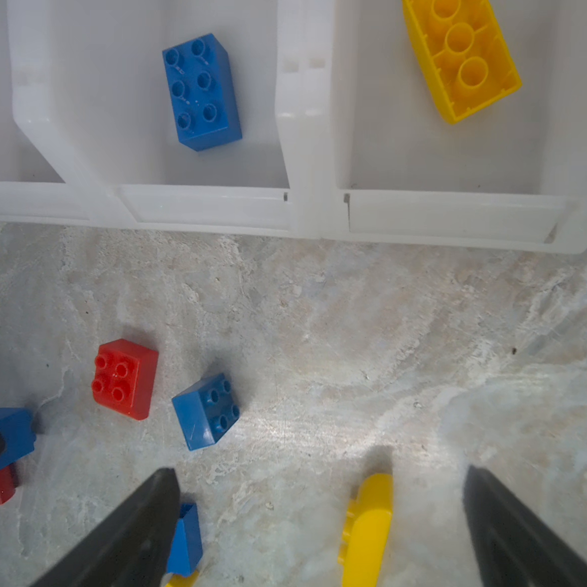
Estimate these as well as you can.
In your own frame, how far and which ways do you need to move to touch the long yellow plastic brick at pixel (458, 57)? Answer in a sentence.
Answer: The hand-frame displacement from the fingertips to the long yellow plastic brick at pixel (458, 57) is 6.5cm right, 10.9cm up and 12.5cm forward.
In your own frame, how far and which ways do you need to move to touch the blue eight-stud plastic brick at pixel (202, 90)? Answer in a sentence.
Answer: The hand-frame displacement from the fingertips to the blue eight-stud plastic brick at pixel (202, 90) is 6.3cm left, 9.8cm up and 14.9cm forward.
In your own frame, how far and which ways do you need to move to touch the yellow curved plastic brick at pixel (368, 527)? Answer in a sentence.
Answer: The hand-frame displacement from the fingertips to the yellow curved plastic brick at pixel (368, 527) is 2.5cm right, 10.0cm down and 4.8cm forward.
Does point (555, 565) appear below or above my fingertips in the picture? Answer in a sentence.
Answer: In the picture, point (555, 565) is below the fingertips.
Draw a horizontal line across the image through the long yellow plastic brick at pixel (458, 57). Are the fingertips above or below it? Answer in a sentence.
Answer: The fingertips appear below the long yellow plastic brick at pixel (458, 57) in the image.
